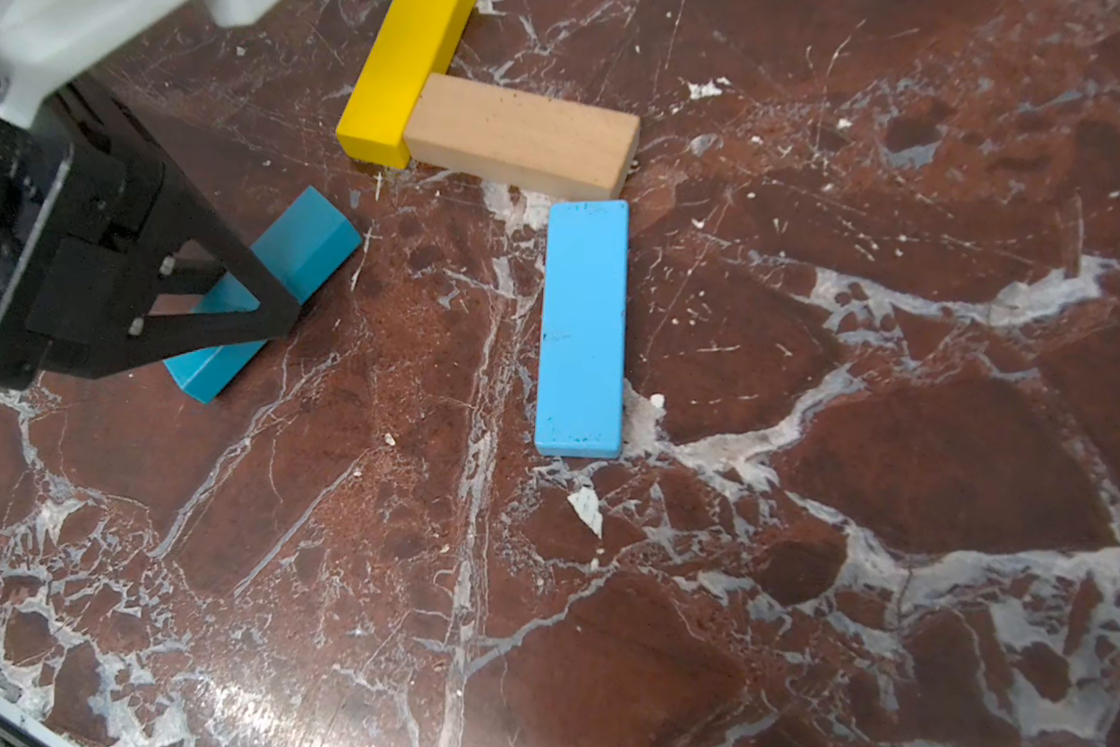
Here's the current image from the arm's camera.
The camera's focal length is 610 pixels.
Q1. Width across the light-blue block @ x=579, y=419, please.
A1. 2.8 cm.

Q2. Compute the real length of the light-blue block @ x=579, y=419.
A2. 8.9 cm.

Q3. For this image, determine the depth of the light-blue block @ x=579, y=419.
A3. 20.5 cm.

